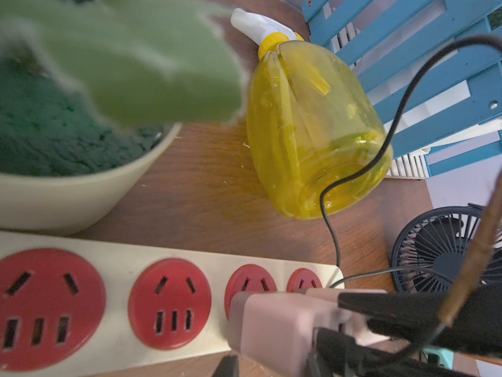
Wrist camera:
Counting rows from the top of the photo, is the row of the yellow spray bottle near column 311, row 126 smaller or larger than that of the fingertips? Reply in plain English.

The row number is smaller for the yellow spray bottle near column 311, row 126.

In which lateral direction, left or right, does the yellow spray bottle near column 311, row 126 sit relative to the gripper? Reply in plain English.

Relative to the gripper, the yellow spray bottle near column 311, row 126 is on the right.

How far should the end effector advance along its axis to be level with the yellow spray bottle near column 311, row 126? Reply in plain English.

The approach-axis offset between the TCP and the yellow spray bottle near column 311, row 126 is 4.4 in.

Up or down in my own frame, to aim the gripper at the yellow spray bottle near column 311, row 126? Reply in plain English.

In the tool frame, pointing straight at the yellow spray bottle near column 311, row 126 requires the gripper to move up.

